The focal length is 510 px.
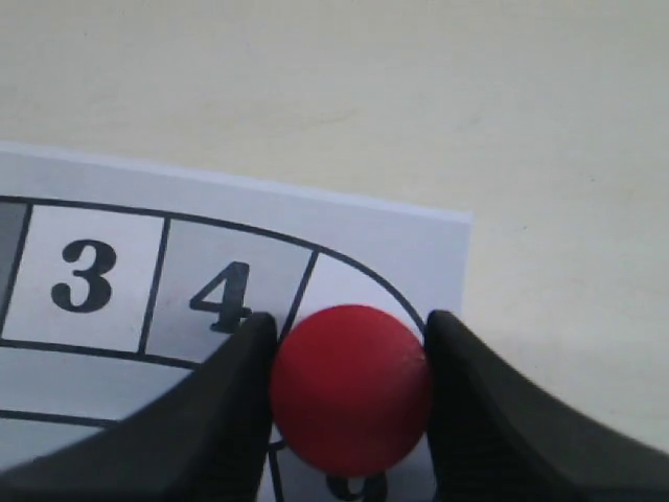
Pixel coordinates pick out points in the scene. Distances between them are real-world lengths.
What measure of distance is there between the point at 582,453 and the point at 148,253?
0.143m

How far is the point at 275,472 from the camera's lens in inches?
6.25

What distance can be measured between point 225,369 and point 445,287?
102mm

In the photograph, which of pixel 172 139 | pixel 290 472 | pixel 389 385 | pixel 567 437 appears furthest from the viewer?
pixel 172 139

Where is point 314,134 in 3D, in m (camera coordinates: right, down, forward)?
(-0.007, -0.034, 0.182)

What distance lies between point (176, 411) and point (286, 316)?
0.096 m

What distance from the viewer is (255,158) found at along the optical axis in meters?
0.179

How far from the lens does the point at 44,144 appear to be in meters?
0.177

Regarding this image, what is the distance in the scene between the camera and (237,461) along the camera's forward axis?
0.265 feet

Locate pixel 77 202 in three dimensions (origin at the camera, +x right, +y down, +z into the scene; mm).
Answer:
(-85, -9, 174)

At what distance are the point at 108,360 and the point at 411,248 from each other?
104 mm

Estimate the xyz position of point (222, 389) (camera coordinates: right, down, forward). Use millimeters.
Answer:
(-17, 24, 79)

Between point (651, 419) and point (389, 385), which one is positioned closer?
point (389, 385)

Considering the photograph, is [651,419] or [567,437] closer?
[567,437]

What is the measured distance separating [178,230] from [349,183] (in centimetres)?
6.0

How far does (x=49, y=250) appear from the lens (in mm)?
170

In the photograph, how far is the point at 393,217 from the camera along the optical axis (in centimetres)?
17.6

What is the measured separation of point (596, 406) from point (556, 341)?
2.3 centimetres

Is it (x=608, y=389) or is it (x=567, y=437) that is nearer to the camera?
(x=567, y=437)

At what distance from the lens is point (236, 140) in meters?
0.180

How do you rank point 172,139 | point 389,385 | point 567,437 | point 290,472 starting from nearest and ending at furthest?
point 567,437 < point 389,385 < point 290,472 < point 172,139

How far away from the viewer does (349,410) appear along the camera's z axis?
0.105 metres

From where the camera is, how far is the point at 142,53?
0.608 ft
